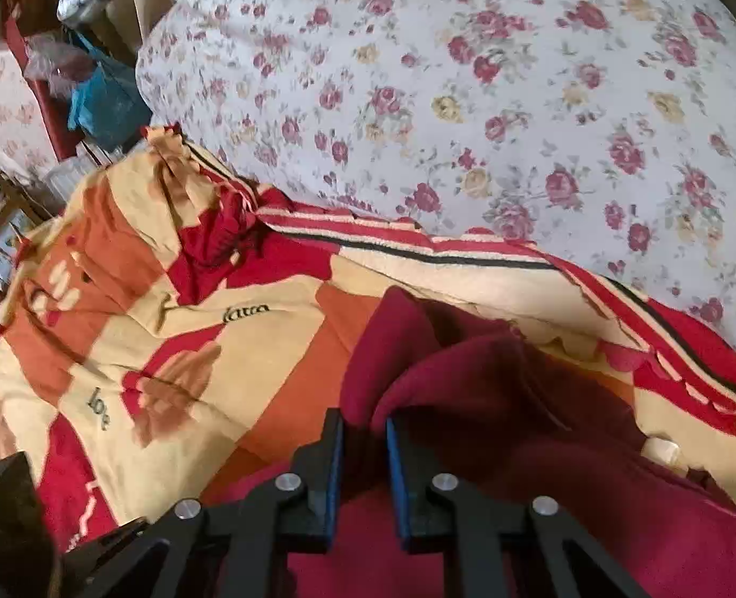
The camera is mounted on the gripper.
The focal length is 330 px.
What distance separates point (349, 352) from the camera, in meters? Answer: 0.226 m.
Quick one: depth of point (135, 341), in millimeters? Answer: 291 mm.
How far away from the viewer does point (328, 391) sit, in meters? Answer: 0.208 m.
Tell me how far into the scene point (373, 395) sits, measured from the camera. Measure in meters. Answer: 0.109 m.
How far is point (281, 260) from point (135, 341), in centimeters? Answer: 18.8 cm.
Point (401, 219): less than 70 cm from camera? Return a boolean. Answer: True
